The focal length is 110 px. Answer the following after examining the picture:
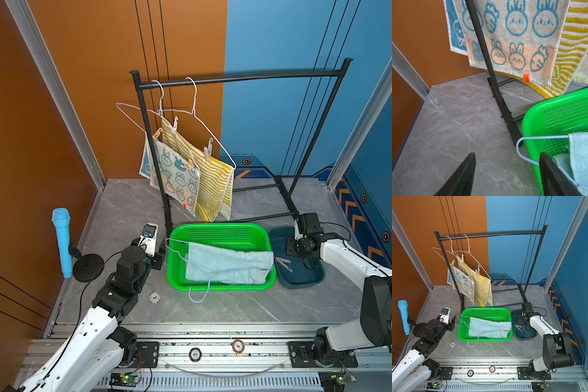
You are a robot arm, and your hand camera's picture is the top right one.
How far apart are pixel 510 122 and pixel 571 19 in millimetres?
271

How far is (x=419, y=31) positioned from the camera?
475 mm

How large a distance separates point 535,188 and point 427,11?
1.993ft

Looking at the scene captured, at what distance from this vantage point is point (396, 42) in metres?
0.50

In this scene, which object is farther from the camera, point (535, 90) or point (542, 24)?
point (535, 90)

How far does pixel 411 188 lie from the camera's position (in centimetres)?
31.3

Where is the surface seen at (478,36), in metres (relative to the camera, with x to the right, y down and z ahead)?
(-0.024, -0.128, 0.251)

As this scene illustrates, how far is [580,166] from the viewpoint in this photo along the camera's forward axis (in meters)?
0.18

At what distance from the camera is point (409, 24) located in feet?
1.51

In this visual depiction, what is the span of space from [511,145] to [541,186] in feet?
0.50

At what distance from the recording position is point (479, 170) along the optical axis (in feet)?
0.93

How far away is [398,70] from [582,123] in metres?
0.70

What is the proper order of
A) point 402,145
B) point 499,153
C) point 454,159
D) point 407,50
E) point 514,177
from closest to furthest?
1. point 514,177
2. point 499,153
3. point 454,159
4. point 402,145
5. point 407,50

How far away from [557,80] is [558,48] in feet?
0.37

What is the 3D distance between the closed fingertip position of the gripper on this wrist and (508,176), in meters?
0.20

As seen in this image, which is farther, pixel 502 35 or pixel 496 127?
pixel 496 127

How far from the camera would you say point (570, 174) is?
0.19 m

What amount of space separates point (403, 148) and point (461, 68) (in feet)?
1.20

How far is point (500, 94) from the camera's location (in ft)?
1.21

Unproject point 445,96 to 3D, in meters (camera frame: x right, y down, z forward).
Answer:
(-0.192, -0.004, 0.536)

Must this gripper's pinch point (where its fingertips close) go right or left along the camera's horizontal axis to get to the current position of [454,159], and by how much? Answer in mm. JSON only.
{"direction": "left", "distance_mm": 110}

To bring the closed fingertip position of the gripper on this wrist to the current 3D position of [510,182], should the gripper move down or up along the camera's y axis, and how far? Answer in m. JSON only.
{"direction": "down", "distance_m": 0.130}

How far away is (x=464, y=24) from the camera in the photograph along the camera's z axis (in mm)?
279

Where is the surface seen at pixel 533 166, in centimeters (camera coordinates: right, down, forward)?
(7.2, 10.3, 16.9)

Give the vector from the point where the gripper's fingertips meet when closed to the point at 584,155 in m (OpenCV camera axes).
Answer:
(0.154, 0.048, 0.079)

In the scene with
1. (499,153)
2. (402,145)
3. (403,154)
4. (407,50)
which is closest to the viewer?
(499,153)

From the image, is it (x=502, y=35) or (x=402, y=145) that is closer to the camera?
(x=502, y=35)
